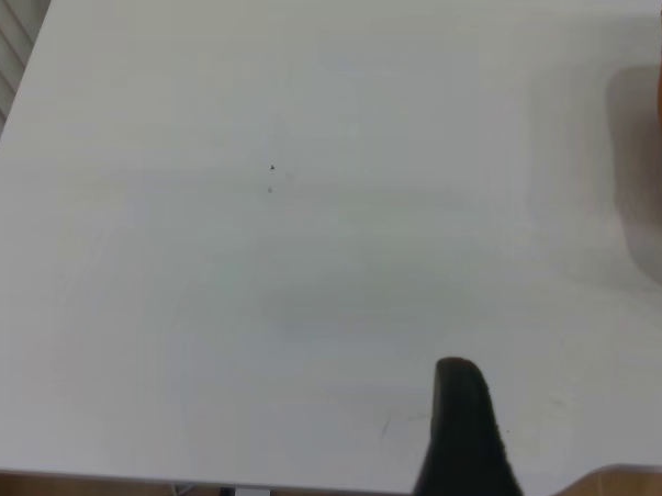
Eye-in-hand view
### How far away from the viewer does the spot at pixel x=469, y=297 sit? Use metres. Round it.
Depth: 0.45 metres.

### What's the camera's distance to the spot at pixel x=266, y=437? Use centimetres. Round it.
It's roughly 41 centimetres from the lens.

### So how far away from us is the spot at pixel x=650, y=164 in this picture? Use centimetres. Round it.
Estimated at 51 centimetres.

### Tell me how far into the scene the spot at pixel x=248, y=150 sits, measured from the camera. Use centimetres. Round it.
Looks like 52 centimetres.

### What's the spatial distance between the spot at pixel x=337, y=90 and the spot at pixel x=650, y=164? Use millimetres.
About 246 millimetres, straight-line.

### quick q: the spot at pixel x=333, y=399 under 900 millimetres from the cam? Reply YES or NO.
YES

